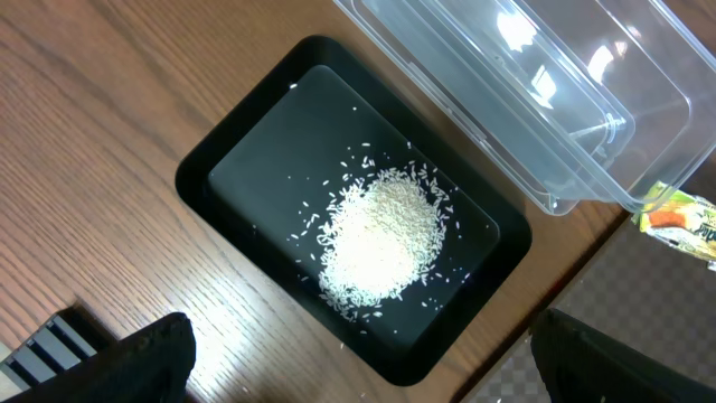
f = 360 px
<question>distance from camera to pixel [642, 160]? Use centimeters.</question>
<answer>31.4</answer>
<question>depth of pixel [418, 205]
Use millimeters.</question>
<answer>353</answer>
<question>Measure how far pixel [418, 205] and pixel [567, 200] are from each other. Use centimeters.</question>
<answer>15.5</answer>
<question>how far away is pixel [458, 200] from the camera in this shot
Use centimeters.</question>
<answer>35.9</answer>
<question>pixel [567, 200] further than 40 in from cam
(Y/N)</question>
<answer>N</answer>
